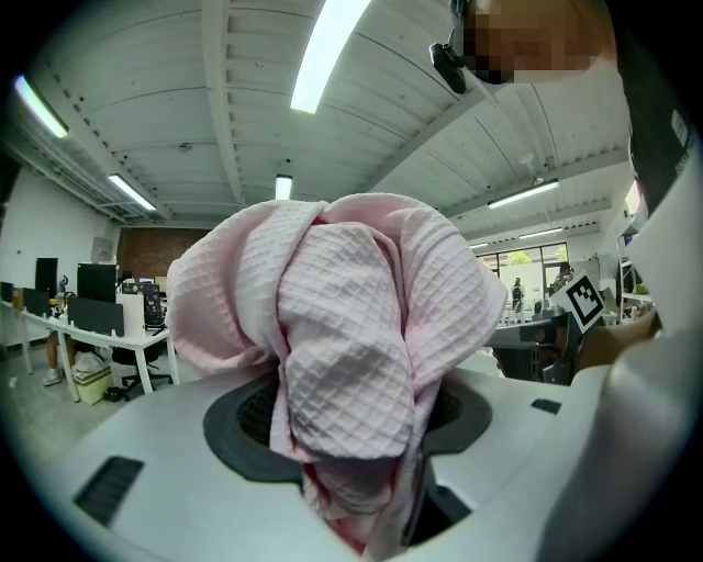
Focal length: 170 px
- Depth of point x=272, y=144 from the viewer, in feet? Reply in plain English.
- About 5.7 feet from the camera.
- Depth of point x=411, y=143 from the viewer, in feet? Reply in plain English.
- About 5.6 feet from the camera.
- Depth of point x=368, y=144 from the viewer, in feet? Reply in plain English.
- About 6.0 feet from the camera.
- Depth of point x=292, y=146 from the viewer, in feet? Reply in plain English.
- About 6.0 feet from the camera.
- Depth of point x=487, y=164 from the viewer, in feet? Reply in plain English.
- About 6.0 feet from the camera.
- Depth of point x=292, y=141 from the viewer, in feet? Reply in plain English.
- About 5.7 feet from the camera.
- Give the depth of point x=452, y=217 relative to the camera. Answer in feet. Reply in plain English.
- The camera is 11.2 feet from point x=452, y=217.
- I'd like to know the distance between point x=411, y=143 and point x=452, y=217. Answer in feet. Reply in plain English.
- Looks like 7.7 feet.
